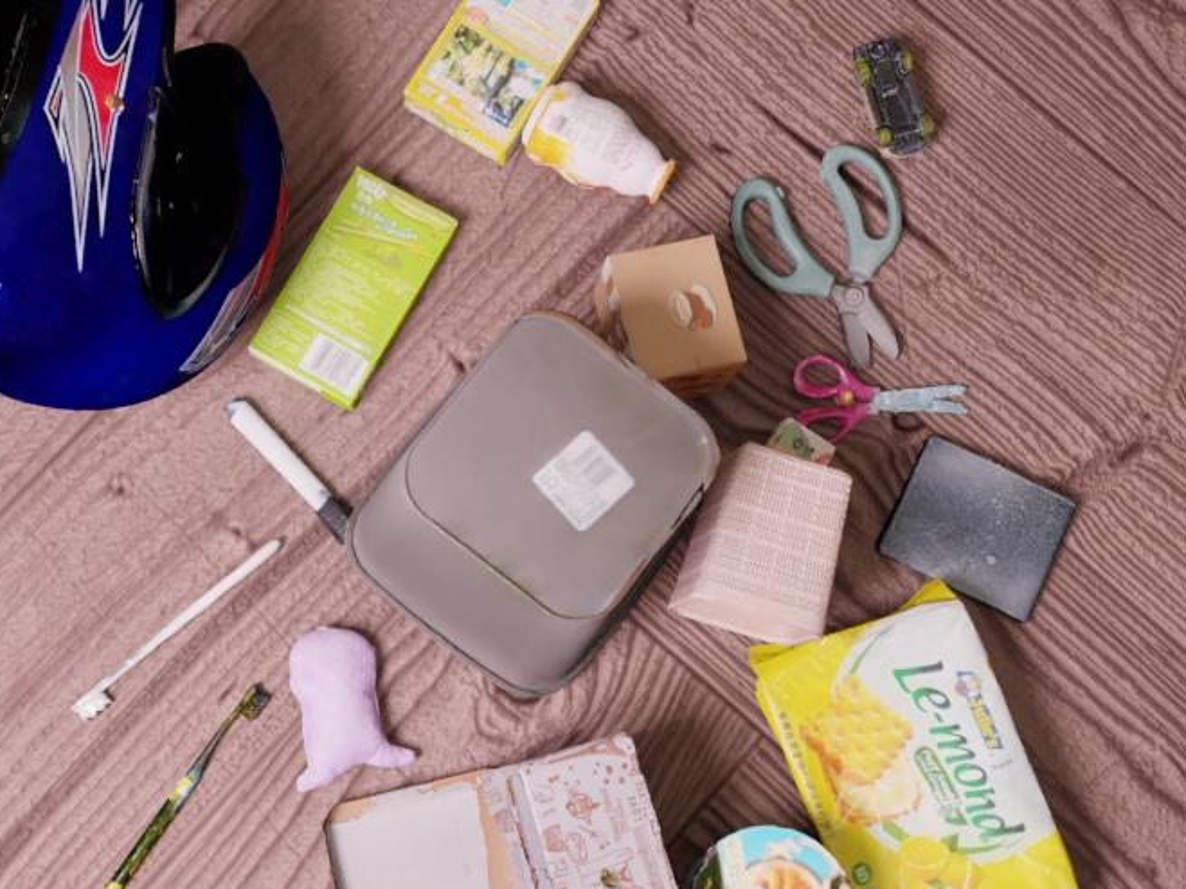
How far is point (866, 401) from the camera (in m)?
1.188
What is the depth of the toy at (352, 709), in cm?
112.5
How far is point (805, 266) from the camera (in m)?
1.198
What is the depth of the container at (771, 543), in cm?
108.4
